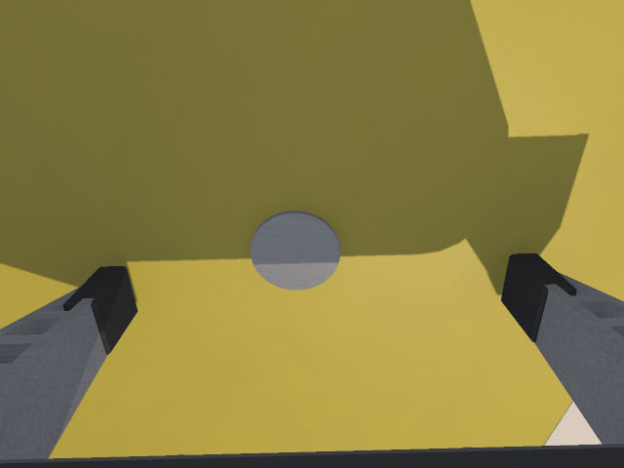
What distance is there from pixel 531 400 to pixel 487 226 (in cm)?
7.7

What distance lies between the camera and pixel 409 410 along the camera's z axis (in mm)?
147

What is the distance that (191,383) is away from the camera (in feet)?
0.462

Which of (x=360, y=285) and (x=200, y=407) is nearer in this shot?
(x=360, y=285)

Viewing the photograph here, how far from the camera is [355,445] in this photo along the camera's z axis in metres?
0.157

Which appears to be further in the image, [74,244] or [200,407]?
[200,407]

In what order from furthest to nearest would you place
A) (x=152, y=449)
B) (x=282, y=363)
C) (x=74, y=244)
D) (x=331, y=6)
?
1. (x=152, y=449)
2. (x=282, y=363)
3. (x=74, y=244)
4. (x=331, y=6)

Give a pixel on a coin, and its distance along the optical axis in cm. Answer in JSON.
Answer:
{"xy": [295, 250], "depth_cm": 11.2}

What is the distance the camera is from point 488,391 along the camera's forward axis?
0.142 meters

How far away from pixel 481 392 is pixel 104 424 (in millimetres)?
140

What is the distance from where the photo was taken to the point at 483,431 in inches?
6.02

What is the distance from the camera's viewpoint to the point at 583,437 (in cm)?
15.4

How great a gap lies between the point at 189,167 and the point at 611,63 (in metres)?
0.103

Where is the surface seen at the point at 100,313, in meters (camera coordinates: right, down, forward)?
(-0.053, 0.020, 0.101)

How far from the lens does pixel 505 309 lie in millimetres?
125

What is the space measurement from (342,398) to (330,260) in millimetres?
60

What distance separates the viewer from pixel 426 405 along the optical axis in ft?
0.479

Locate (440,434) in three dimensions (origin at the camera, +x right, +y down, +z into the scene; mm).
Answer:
(49, 77, 154)
